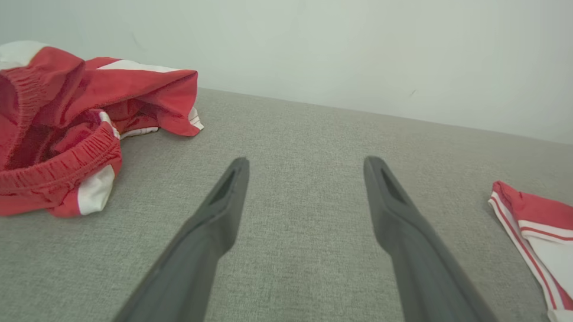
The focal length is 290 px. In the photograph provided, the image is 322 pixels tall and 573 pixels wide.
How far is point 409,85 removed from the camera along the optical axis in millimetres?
587

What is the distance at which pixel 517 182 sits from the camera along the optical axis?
30.5 centimetres

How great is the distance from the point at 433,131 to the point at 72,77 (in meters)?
0.422

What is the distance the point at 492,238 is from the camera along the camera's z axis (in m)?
0.231

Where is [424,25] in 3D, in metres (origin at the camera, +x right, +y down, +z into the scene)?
(0.268, -0.264, 0.525)

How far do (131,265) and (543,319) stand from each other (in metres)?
0.283

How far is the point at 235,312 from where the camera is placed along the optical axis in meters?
0.172

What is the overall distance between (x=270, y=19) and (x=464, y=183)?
44.4 cm

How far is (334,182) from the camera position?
0.268 meters

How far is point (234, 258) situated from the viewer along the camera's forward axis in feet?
0.651

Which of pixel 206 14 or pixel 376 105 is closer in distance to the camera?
pixel 206 14

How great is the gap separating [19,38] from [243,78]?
0.465m

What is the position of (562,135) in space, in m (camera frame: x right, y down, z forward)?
(0.664, -0.062, 0.620)

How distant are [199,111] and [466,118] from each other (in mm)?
577

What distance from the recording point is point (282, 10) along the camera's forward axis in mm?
530

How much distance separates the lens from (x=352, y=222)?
0.230 meters

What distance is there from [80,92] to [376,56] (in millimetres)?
502

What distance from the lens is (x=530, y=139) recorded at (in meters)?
0.440

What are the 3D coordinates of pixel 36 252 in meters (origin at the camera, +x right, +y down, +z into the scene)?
(-0.166, 0.061, 0.192)

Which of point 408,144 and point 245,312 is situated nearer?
point 245,312

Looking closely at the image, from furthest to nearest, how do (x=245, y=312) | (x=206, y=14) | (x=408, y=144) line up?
(x=206, y=14) → (x=408, y=144) → (x=245, y=312)

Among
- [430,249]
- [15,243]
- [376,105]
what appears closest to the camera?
[430,249]

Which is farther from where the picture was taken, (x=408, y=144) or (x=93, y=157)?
(x=408, y=144)
